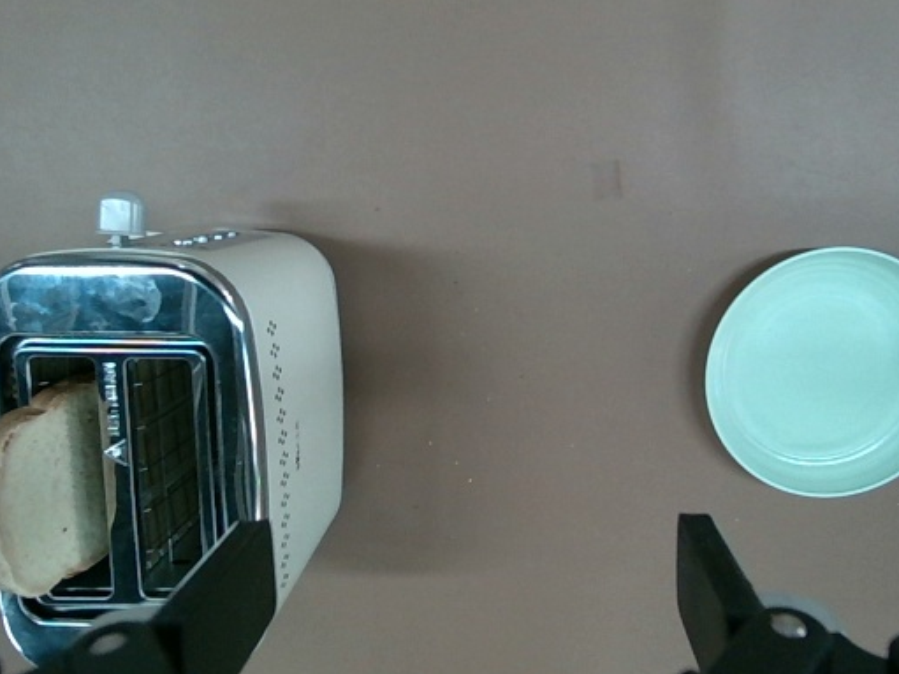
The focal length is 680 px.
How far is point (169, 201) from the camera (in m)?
0.53
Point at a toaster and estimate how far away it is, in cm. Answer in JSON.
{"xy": [203, 329], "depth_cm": 35.5}
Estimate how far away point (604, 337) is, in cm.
54.1
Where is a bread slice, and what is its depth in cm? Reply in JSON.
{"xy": [34, 488], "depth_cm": 34.5}
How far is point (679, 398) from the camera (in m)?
0.55
